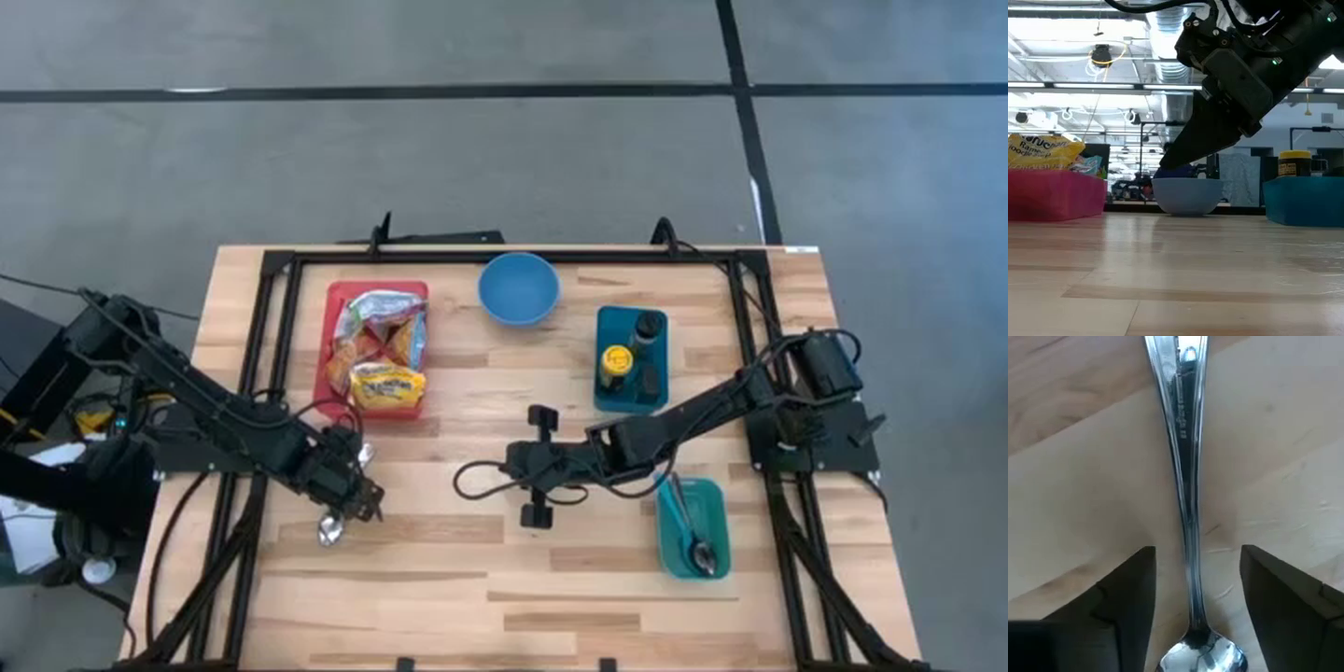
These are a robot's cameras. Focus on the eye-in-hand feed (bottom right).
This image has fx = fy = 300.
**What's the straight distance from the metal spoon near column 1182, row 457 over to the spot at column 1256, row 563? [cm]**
4.1

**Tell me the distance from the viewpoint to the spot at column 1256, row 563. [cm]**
9.0

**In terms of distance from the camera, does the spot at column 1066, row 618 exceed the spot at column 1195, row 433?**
no

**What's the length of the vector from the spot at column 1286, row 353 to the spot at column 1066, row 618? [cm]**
9.7

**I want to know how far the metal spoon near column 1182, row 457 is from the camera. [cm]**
10.0

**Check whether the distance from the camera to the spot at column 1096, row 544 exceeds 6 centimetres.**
yes

